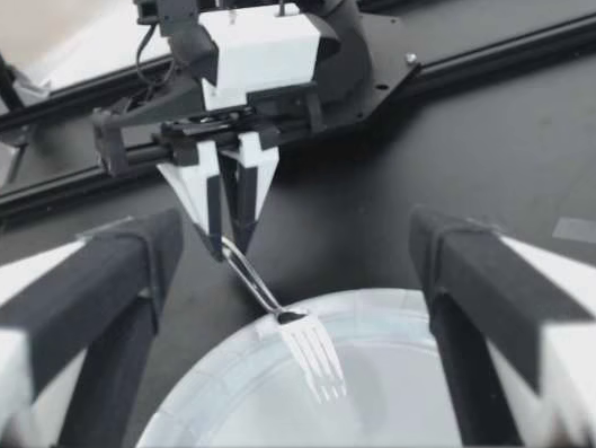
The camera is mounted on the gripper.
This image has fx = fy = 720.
**Question:** Could you estimate how far the surface at 379,354 is from the camera?
**Answer:** ~43.1 centimetres.

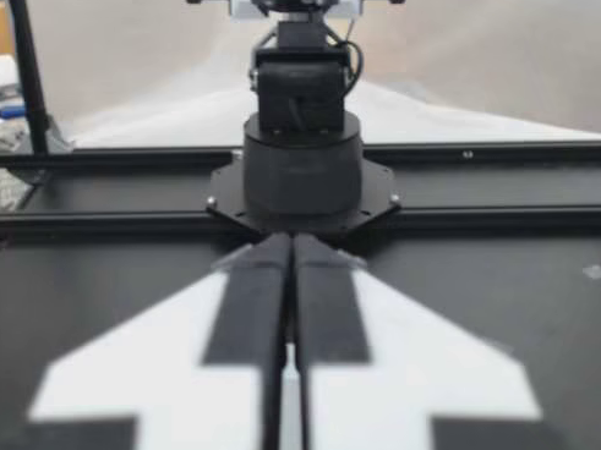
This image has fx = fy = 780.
**Question:** Could you estimate how far the surface at 487,236 is from the camera?
**Answer:** ~80.0 centimetres.

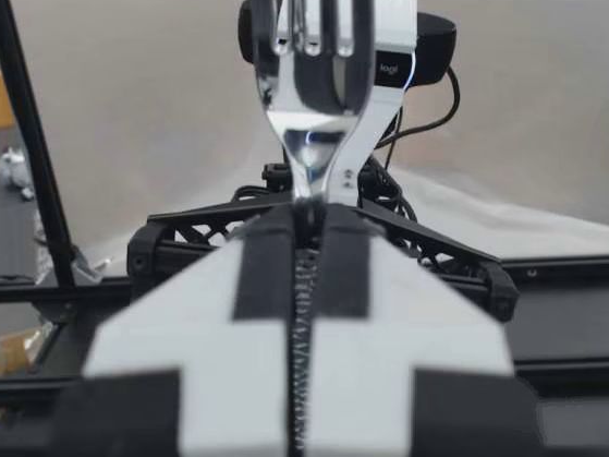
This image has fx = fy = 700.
**Question:** Could you estimate how far the surface at 579,29 is from the camera?
**Answer:** ~77.0 centimetres.

